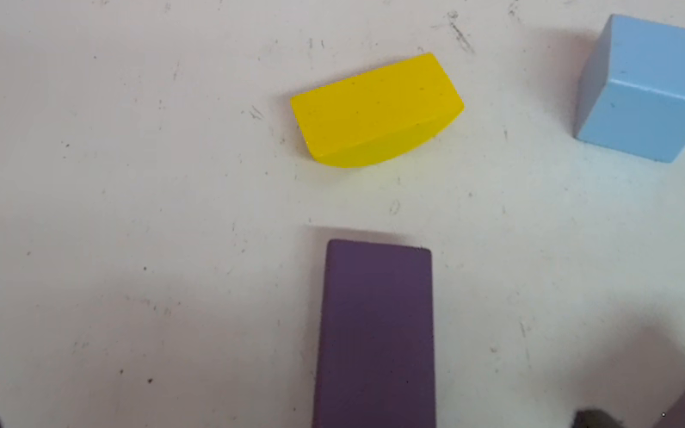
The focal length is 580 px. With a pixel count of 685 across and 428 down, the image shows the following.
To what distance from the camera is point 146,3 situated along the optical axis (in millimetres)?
230

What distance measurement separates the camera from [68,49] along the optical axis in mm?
217

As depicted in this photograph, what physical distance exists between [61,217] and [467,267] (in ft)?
0.426

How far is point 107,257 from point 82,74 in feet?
0.249

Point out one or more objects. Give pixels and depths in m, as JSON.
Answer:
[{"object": "flat purple cuboid", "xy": [374, 372], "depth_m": 0.154}]

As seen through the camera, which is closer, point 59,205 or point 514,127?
point 59,205

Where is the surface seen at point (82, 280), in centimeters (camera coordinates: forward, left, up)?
(17.5, 8.0, -1.8)

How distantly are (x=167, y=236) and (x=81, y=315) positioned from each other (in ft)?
0.108

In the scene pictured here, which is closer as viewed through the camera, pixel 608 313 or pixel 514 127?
pixel 608 313

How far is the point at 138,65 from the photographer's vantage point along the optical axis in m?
0.214

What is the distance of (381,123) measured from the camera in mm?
187

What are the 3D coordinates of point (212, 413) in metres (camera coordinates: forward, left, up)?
(0.161, 0.036, -0.048)

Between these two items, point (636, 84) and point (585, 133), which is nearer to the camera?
point (636, 84)

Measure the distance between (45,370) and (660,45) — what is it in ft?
0.674

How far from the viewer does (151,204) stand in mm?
187

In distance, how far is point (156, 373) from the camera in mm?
164

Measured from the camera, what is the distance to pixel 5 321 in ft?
0.550

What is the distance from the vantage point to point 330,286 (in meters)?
0.163
